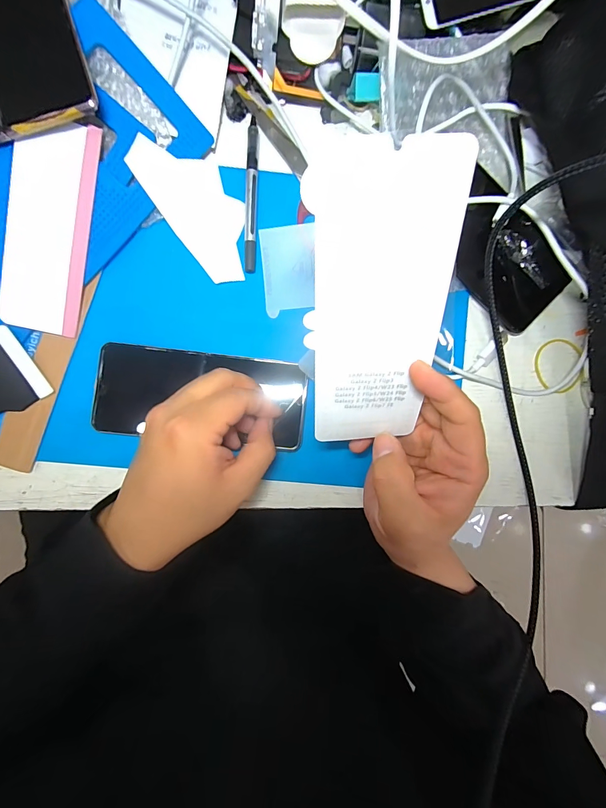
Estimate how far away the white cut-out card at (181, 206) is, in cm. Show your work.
Edges: (139, 133), (243, 280)
Real size ≈ 14.5 cm
Size in the image = √((243 - 139)² + (280 - 133)²) = 180 px
Focal length ≈ 350 px
Distance from the camera = focal length · real size / size in the image = 350 · 14.5 / 180 = 28.2 cm
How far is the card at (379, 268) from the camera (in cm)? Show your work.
Edges: (381, 133), (381, 433)
Real size ≈ 15.4 cm
Size in the image = 433 - 133 = 300 px
Distance from the camera = focal length · real size / size in the image = 350 · 15.4 / 300 = 18.0 cm
